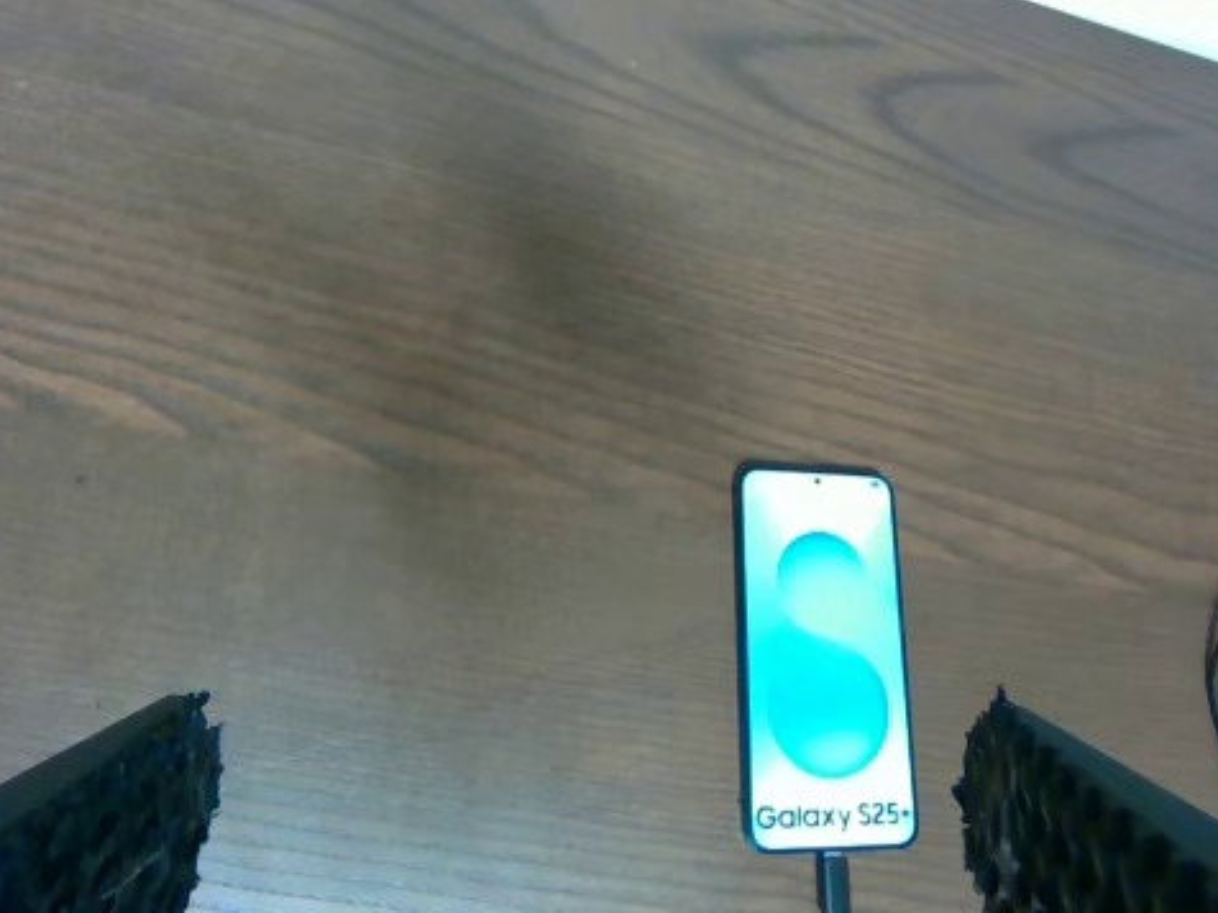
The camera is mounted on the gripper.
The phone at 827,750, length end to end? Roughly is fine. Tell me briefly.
It comes to about 159 millimeters.
